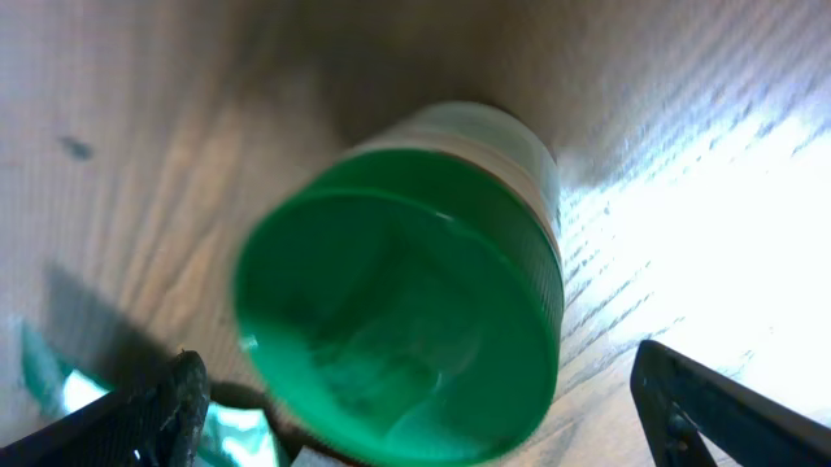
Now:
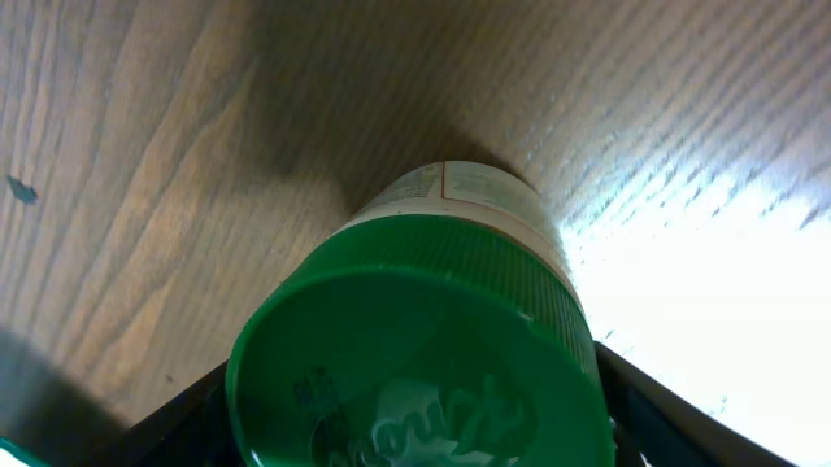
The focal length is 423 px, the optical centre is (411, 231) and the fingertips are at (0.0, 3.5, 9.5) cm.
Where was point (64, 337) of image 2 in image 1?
[127, 285]
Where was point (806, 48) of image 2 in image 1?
out of view
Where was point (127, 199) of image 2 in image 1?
[173, 151]
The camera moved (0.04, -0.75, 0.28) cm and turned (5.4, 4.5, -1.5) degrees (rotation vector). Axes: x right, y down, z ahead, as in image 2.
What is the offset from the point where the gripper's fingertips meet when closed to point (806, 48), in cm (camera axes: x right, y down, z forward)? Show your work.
Same point in image 1: out of view, so can't triangulate
Estimated depth ≈ 10.5 cm
Right of the camera = (x − centre x) × depth / focal length = (806 − 411) × 10.5 / 423 = 9.8 cm
Down from the camera = (y − centre y) × depth / focal length = (48 − 231) × 10.5 / 423 = -4.5 cm
From the fingertips = (right, down, depth) − fingertips = (9.8, -4.5, 10.5) − (0.0, 3.5, 9.5) = (9.8, -8.0, 1.0) cm
Is that point where the fingertips would close? no
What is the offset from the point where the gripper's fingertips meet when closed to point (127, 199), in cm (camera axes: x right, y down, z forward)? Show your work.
Same point in image 1: (173, 151)
Lens distortion: small
Without the rotation = (173, 151) rotated by (-5.4, -4.5, 1.5) degrees = (133, 182)
Parallax in y = 182 − 199 = -17 px
Pixels from centre = 182 − 231 = -49 px
Depth = (focal length × move down − pixels from centre × move ahead) / parallax = (423 × (-0.75) − (-49) × 0.28) / (-17) = (-317.25 − (-13.72)) / (-17) = -303.53 / (-17) = 17.9 cm
Right of the camera ≈ -12.2 cm
Down from the camera ≈ -1.4 cm
From the fingertips = (right, down, depth) − fingertips = (-12.2, -1.4, 17.9) − (0.0, 3.5, 9.5) = (-12.2, -4.9, 8.4) cm
Is that point where the fingertips would close? no
